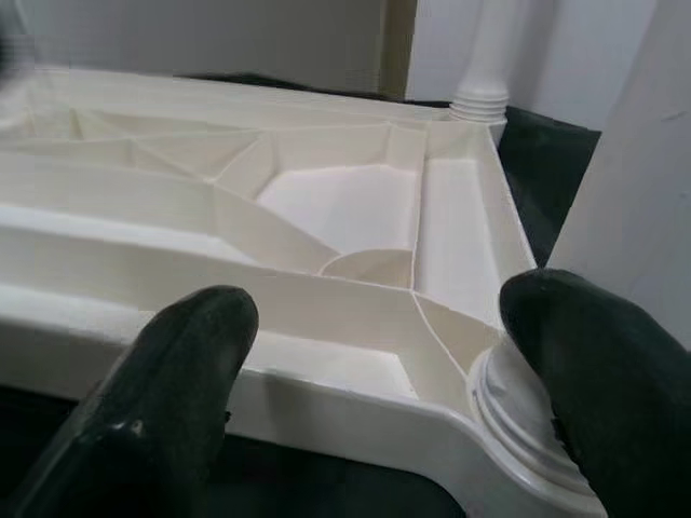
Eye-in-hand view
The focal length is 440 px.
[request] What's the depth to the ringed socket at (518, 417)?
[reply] The ringed socket at (518, 417) sits about 10cm away.
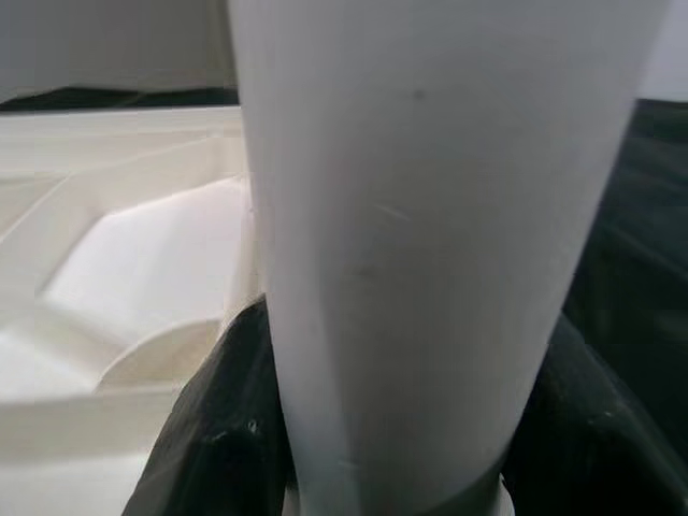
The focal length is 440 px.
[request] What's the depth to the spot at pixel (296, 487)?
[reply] The spot at pixel (296, 487) sits about 6cm away.
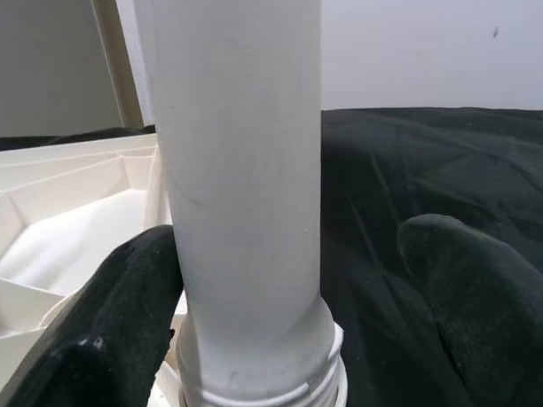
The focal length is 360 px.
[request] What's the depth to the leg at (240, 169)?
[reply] The leg at (240, 169) sits about 7cm away.
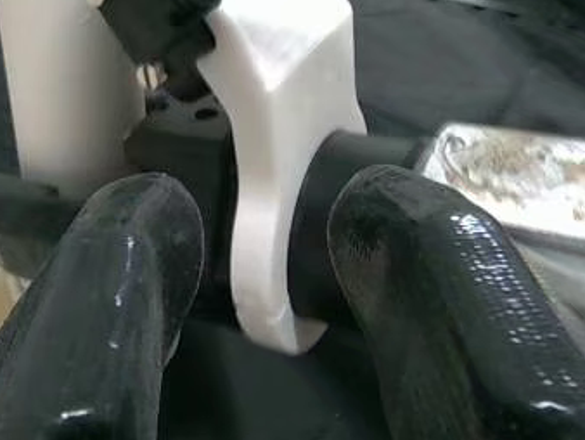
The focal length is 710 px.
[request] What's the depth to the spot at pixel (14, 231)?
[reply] The spot at pixel (14, 231) sits about 15cm away.
